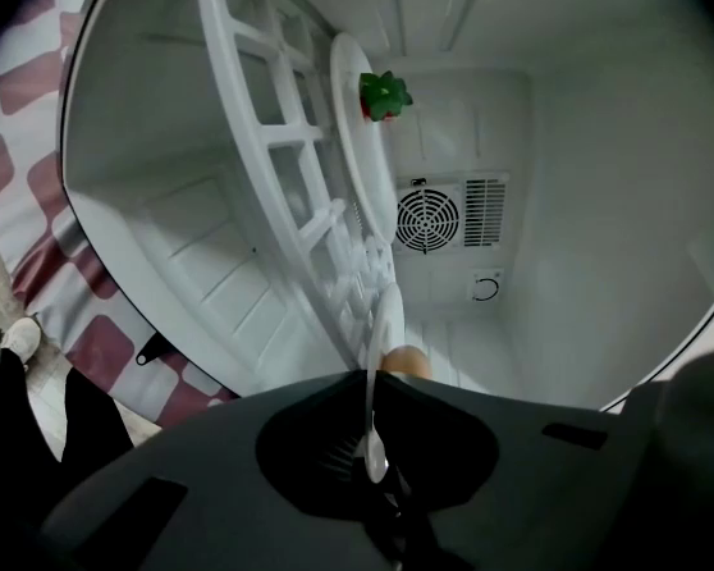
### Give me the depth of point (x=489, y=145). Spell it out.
fifteen centimetres

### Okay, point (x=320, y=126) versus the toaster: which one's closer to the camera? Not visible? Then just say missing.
missing

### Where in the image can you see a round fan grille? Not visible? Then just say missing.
(x=429, y=217)

